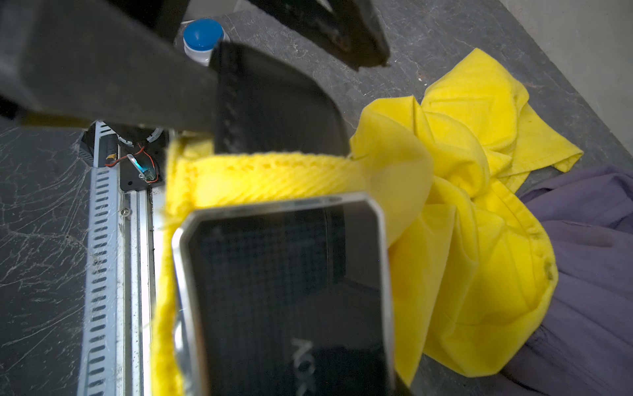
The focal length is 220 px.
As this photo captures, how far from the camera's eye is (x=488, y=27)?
1.513ft

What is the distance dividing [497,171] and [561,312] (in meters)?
0.161

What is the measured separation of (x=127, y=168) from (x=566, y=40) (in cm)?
80.0

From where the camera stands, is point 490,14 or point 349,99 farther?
point 490,14

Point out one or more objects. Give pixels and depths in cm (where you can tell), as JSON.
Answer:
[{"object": "silver-framed black buckle", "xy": [284, 291]}, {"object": "black belt", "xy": [274, 113]}, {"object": "blue-capped bottle", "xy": [203, 37], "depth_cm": 40.4}]

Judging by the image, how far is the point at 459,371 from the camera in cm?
21.3

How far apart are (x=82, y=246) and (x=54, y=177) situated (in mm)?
123

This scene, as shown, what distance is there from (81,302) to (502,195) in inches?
22.25

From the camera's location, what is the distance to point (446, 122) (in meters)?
0.291

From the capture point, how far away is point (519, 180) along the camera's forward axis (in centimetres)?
33.7

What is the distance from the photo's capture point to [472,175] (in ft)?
0.911

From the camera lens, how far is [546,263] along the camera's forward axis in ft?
0.728

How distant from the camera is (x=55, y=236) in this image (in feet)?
1.007

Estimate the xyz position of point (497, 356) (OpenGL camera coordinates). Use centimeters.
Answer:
(18.3, -13.9, -20.9)

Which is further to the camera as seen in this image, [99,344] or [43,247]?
[43,247]

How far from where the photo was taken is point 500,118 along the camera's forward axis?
32.0 cm

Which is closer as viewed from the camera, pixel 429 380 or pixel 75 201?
pixel 429 380

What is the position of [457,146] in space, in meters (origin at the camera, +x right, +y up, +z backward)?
(0.188, 0.060, -0.272)
